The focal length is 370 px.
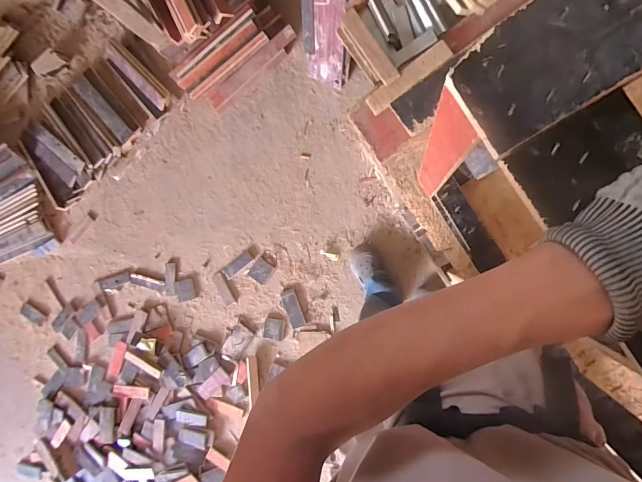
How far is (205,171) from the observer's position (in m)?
1.60

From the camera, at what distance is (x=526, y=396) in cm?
42.6

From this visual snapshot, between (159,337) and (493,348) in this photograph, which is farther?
(159,337)

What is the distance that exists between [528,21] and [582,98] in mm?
65

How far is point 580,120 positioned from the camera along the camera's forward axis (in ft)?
0.83

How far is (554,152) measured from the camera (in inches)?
10.15

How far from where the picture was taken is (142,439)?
1.60m

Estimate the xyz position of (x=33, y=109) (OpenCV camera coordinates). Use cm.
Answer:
(-129.2, -58.8, 166.7)

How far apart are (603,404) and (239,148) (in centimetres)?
141.7

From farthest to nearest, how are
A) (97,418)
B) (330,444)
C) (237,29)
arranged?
(97,418) > (237,29) > (330,444)

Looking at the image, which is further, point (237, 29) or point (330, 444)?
point (237, 29)

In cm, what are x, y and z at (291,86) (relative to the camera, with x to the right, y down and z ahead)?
(-12.1, -63.5, 152.9)

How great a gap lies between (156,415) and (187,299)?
1.672 ft

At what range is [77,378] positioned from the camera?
1.62 metres

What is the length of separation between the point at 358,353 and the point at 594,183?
7.89 inches

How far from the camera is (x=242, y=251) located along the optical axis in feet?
5.14

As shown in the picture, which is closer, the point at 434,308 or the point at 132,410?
the point at 434,308

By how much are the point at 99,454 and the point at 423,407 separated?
172.7cm

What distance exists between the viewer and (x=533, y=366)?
458 millimetres

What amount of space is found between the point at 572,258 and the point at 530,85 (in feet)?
0.41

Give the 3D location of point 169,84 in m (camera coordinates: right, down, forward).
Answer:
(-0.646, -0.668, 1.587)

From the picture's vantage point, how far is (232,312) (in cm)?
157.7

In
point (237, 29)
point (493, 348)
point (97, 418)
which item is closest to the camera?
point (493, 348)
